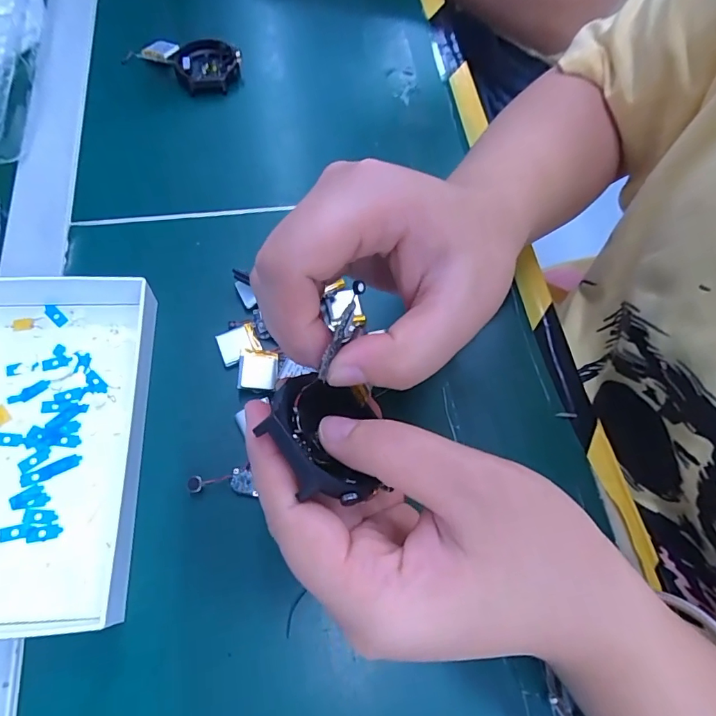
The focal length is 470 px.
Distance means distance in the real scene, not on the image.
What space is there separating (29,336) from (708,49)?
376 mm

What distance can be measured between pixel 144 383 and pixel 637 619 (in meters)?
0.231

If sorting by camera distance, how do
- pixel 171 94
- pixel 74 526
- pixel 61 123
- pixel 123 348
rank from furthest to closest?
pixel 171 94
pixel 61 123
pixel 123 348
pixel 74 526

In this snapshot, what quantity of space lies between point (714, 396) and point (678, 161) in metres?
0.117

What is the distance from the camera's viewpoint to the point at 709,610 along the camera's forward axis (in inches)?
9.97

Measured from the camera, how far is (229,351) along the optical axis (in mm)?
265

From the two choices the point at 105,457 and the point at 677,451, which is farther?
the point at 677,451

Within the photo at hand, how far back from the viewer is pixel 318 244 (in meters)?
0.137

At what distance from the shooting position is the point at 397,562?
0.136 meters

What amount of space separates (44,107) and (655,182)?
400mm

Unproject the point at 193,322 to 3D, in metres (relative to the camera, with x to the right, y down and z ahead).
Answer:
(-0.105, -0.022, 0.284)

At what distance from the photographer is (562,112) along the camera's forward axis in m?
0.270

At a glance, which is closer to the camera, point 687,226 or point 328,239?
point 328,239

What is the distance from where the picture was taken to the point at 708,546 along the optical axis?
248 mm

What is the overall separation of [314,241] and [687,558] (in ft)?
0.893

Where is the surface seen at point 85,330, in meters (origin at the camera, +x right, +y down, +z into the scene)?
(-0.162, -0.016, 0.262)

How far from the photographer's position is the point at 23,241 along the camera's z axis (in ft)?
0.938

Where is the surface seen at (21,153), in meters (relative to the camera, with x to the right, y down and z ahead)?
(-0.232, -0.140, 0.303)

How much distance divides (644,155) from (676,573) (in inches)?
9.27

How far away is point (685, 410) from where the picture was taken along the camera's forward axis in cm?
25.3

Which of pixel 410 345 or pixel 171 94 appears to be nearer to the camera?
pixel 410 345

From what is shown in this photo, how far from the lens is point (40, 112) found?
321 mm

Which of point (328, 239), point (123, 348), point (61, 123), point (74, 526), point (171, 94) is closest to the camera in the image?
point (328, 239)
